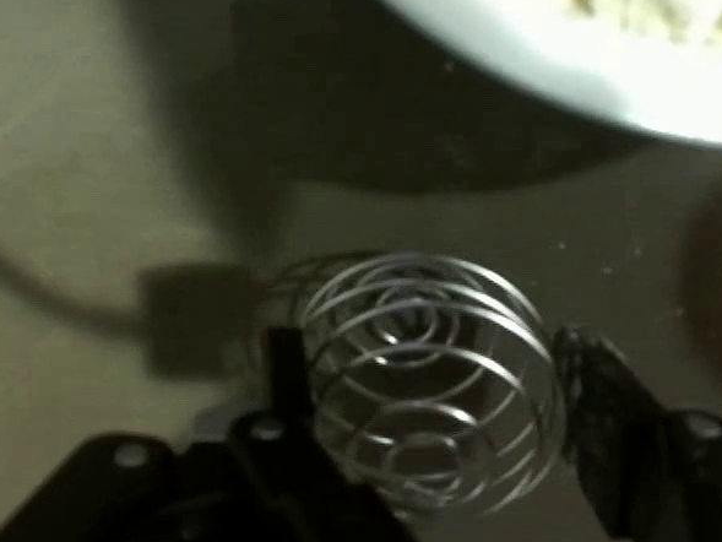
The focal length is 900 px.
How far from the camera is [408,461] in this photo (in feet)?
0.772

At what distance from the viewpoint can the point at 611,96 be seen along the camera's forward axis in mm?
112

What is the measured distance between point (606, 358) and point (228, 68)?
3.52 inches

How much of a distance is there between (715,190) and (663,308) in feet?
0.093

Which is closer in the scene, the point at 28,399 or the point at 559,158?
the point at 559,158

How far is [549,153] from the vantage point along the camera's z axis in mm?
186

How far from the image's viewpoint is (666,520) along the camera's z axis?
0.394 ft

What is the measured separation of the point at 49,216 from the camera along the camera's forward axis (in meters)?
0.193

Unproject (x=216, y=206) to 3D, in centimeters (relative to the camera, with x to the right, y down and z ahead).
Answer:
(-3.1, -1.4, 19.2)

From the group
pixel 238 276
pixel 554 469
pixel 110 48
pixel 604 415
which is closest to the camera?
pixel 604 415

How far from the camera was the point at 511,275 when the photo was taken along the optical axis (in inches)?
7.87

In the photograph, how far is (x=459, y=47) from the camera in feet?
0.348

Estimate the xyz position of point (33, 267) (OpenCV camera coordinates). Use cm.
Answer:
(-7.5, -0.1, 20.0)

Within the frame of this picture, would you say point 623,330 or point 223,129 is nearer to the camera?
point 223,129

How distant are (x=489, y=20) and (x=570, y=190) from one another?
0.085m

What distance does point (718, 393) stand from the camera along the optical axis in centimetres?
21.4

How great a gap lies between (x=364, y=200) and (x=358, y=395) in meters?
0.056
